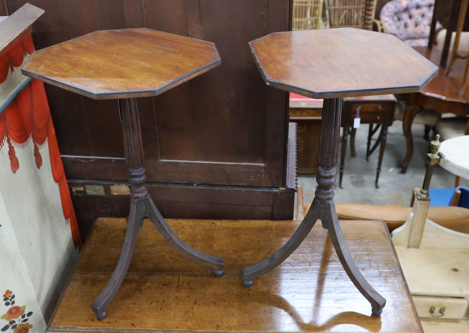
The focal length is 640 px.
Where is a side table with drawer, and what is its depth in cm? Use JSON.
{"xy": [370, 116], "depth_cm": 318.9}
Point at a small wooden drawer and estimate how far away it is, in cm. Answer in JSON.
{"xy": [372, 117], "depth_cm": 319.2}
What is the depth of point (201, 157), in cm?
202.7
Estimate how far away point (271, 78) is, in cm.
147.9
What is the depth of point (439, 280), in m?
2.12
